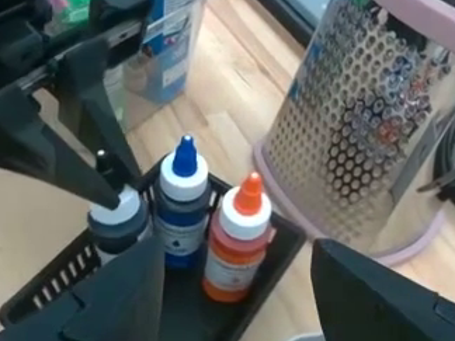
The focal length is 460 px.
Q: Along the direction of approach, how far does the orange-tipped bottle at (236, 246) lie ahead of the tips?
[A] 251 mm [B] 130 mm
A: B
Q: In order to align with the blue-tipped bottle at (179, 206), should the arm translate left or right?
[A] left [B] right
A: A
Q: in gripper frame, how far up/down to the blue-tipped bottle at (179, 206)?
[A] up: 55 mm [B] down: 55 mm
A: B
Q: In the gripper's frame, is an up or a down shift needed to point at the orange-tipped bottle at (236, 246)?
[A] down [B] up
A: A
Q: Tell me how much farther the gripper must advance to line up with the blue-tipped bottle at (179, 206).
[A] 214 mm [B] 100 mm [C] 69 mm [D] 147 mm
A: D
